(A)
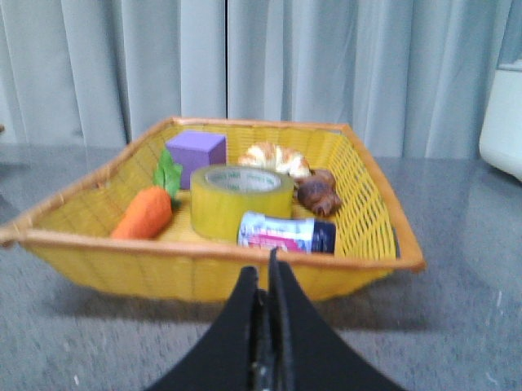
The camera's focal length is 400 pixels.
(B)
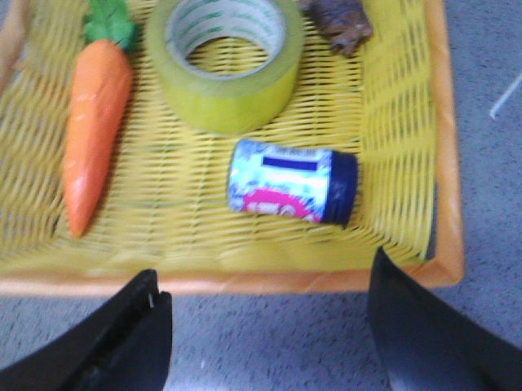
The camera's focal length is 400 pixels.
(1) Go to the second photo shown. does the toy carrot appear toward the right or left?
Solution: left
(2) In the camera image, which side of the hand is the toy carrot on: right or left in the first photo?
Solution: left
